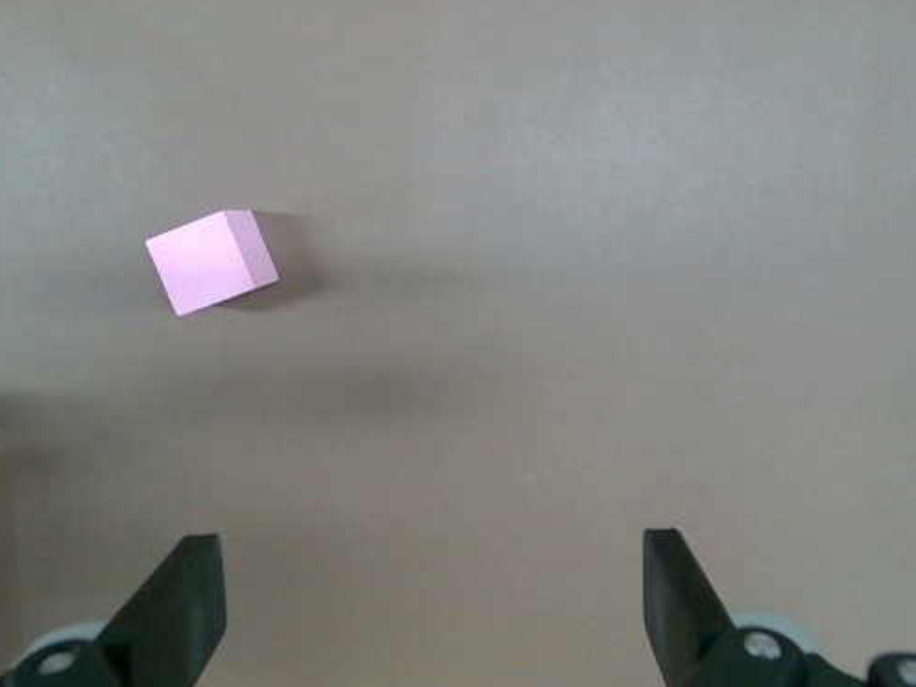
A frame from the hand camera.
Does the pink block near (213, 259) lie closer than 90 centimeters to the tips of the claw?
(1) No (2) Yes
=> (2)
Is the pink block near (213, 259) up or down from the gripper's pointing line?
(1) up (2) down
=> (1)
